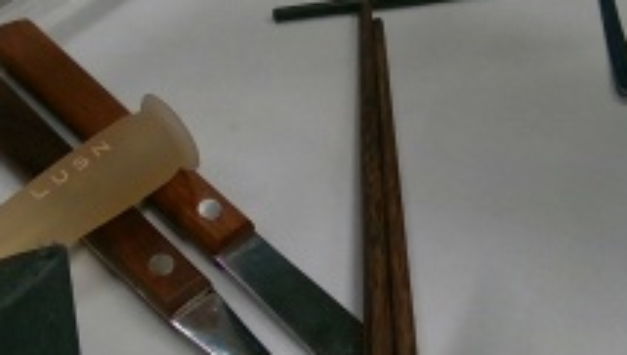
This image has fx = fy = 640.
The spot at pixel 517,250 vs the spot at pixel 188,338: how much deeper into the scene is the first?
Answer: 3 centimetres
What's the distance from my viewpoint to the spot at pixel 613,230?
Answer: 18 centimetres
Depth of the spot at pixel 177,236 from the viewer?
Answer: 16 centimetres
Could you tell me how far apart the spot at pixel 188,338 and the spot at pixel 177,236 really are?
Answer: 3 centimetres
